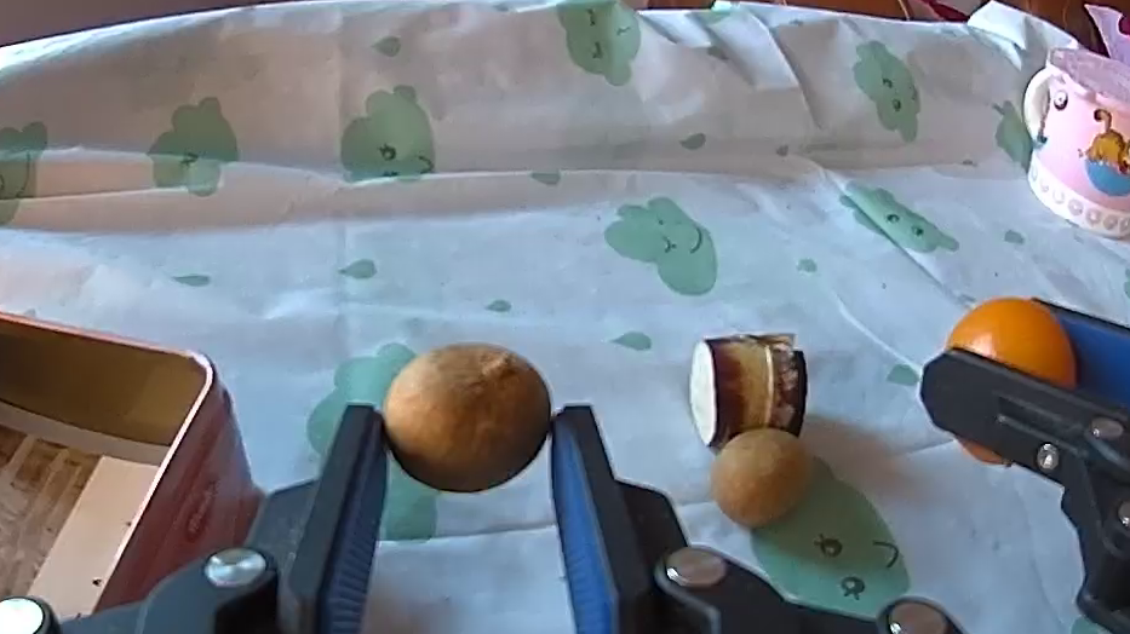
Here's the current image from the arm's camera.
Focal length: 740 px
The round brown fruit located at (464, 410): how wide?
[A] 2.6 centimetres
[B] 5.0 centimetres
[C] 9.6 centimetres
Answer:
[A] 2.6 centimetres
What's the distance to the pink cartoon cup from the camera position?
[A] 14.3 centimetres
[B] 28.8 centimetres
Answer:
[B] 28.8 centimetres
